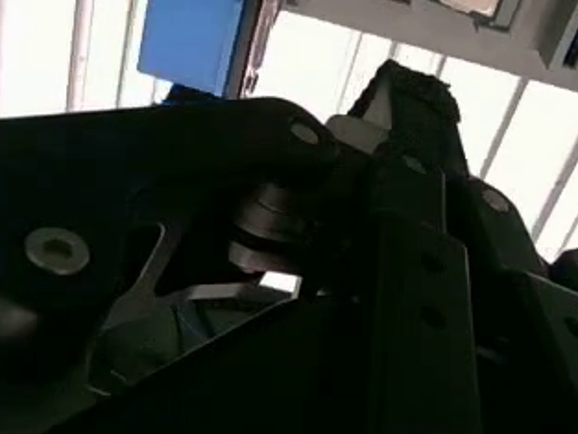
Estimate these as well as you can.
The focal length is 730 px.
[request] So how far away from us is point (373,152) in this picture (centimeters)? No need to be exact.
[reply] Approximately 13cm.
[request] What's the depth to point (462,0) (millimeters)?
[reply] Maybe 290mm.
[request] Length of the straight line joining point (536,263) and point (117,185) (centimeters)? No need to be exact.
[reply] I'd say 7cm.
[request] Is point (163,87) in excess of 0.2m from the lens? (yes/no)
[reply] Yes.
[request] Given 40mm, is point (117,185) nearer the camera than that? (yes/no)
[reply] No.
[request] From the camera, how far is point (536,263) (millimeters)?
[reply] Its depth is about 116mm.
